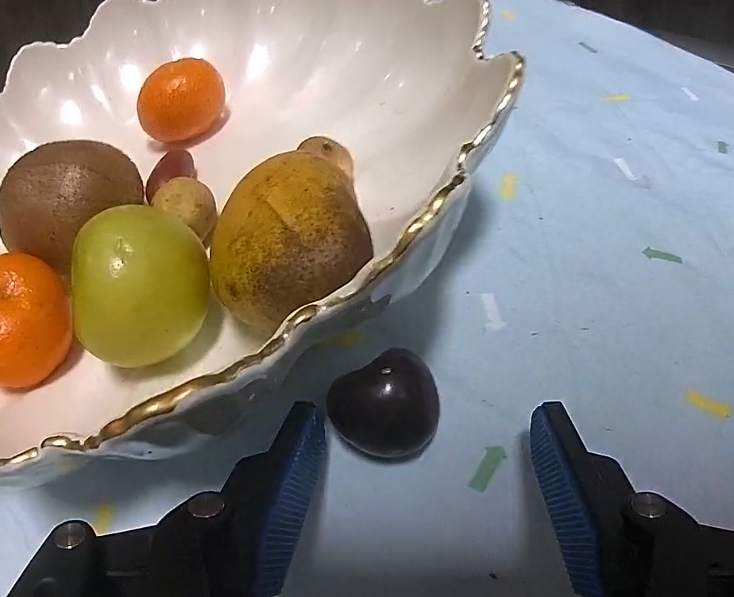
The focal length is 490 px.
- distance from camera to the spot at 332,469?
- 13.0 cm
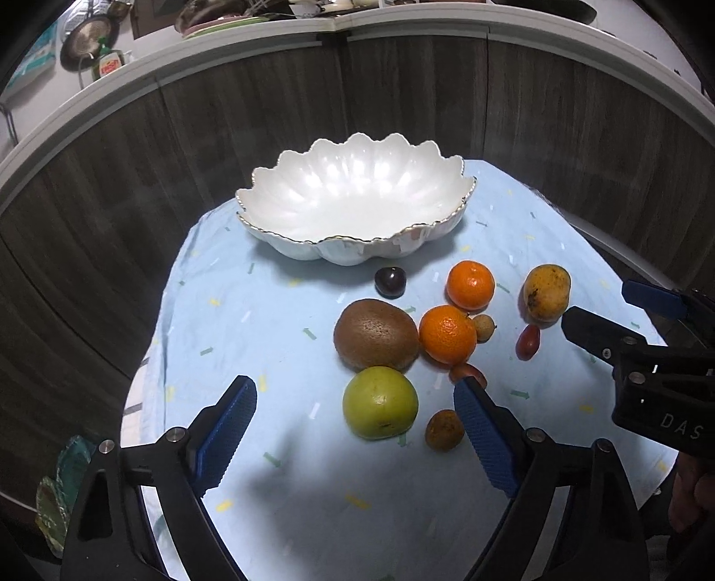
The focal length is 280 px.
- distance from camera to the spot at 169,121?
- 32.5 cm
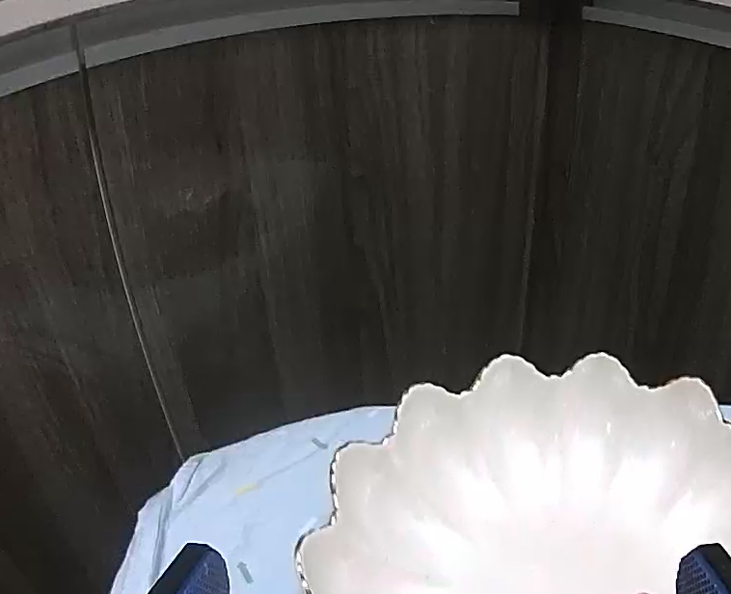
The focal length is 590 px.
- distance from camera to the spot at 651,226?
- 52.7 cm
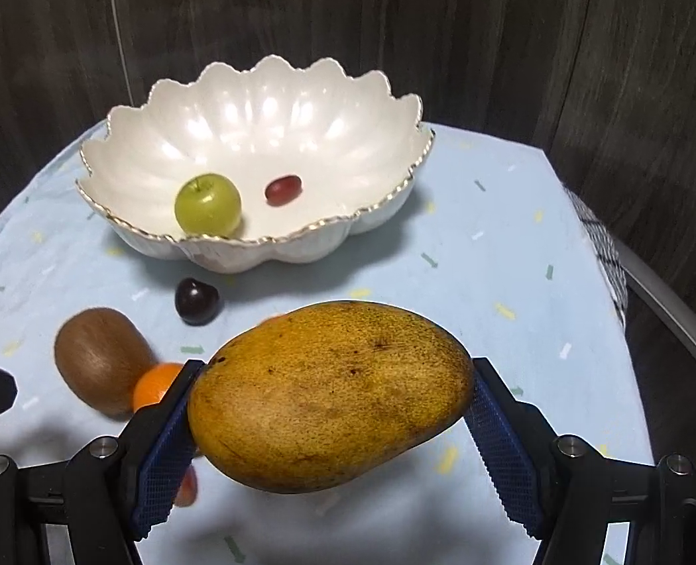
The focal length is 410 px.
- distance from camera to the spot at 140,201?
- 30.1 cm
